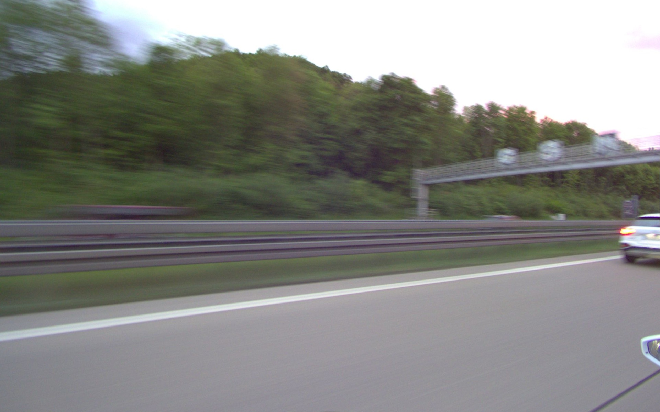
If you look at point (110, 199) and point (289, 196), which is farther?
point (289, 196)

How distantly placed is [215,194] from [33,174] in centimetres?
1565

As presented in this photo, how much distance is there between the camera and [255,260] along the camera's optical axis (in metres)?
6.98

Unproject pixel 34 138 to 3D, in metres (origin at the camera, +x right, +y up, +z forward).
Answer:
(-29.12, 6.61, 33.09)

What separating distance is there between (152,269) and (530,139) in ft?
261

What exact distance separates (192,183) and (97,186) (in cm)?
679

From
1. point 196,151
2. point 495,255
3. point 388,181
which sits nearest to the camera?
point 495,255

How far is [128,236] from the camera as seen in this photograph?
7.99 meters

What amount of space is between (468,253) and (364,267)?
414cm

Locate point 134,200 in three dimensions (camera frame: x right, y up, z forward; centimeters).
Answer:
(-1638, 62, 2794)

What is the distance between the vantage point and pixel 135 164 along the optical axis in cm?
3484

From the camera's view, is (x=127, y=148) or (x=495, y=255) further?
(x=127, y=148)

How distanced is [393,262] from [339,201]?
97.7 feet

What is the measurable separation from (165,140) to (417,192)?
33293 millimetres

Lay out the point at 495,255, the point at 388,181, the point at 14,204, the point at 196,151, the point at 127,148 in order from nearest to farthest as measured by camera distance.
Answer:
the point at 495,255 < the point at 14,204 < the point at 127,148 < the point at 196,151 < the point at 388,181

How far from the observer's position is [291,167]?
131ft

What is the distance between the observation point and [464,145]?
72586mm

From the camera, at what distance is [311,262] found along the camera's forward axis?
7.69 meters

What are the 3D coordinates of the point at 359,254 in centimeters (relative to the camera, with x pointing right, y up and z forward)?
(67, -110, 836)

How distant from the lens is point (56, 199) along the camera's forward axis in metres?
25.8

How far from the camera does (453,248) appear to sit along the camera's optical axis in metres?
10.7

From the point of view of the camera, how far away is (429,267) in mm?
8381

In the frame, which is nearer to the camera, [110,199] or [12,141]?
[110,199]
